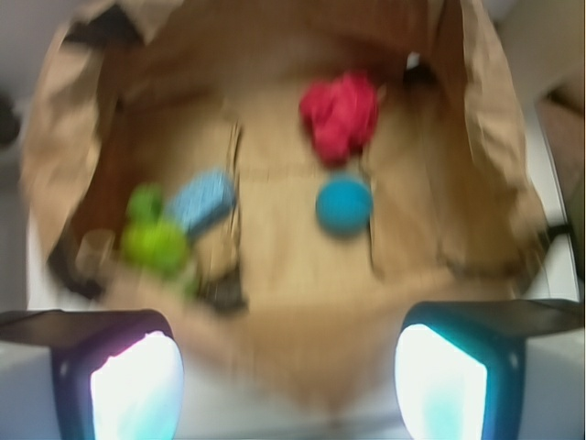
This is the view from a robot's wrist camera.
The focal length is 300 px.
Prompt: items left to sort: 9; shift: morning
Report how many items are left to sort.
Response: There are 9 items left to sort.

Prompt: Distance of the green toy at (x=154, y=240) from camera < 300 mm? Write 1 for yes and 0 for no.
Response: 1

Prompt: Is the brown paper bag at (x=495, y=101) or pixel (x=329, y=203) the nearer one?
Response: The brown paper bag at (x=495, y=101).

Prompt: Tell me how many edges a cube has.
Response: A cube has 12 edges.

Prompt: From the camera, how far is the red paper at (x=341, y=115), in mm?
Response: About 199 mm.

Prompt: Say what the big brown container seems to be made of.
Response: Brown paper or cardboard

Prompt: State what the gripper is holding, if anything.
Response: The gripper isn't holding anything.

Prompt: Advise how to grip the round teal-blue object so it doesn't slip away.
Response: Close evenly around its middle.

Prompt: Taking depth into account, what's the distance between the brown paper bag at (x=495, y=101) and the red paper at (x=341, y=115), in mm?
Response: About 88 mm.

